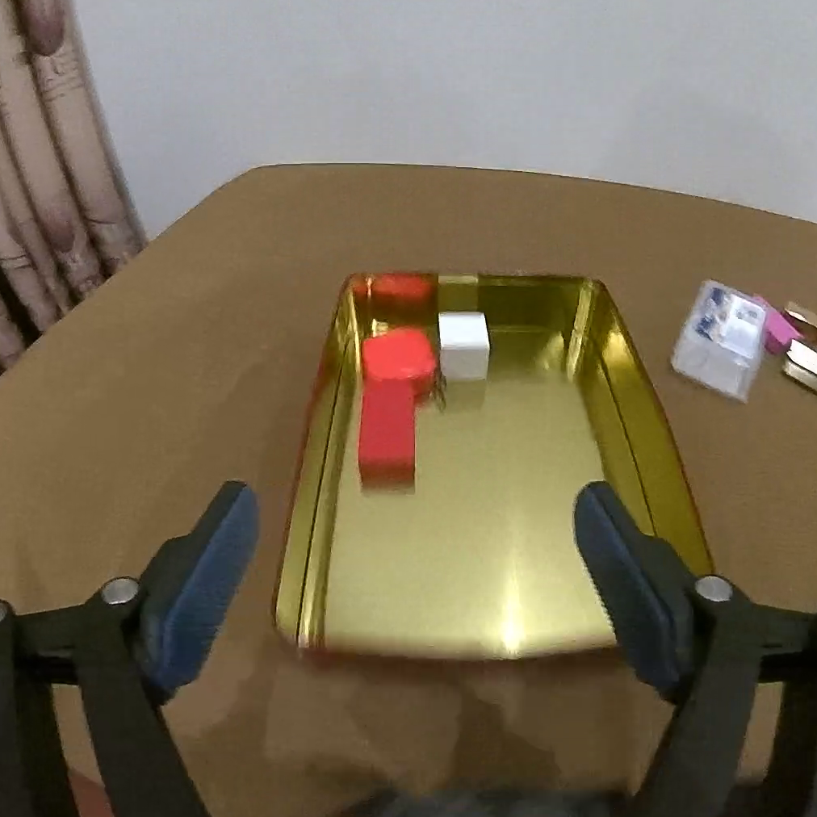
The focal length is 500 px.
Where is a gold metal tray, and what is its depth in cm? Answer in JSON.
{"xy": [630, 365], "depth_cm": 29.6}
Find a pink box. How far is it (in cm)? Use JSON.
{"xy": [776, 329], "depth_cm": 34.1}
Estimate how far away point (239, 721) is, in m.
0.173
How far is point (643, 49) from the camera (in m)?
0.464
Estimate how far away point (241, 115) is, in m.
0.657
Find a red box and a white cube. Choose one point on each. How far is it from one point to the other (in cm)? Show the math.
Red box: at (391, 409), depth ≈ 30.8 cm
White cube: at (462, 344), depth ≈ 33.1 cm
Difference across the image ≈ 6.1 cm
Depth difference = 33.1 - 30.8 = 2.3 cm
Straight-line distance = sqrt(difference across the image^2 + depth difference^2) = sqrt(6.1^2 + 2.3^2) = 6.5 cm
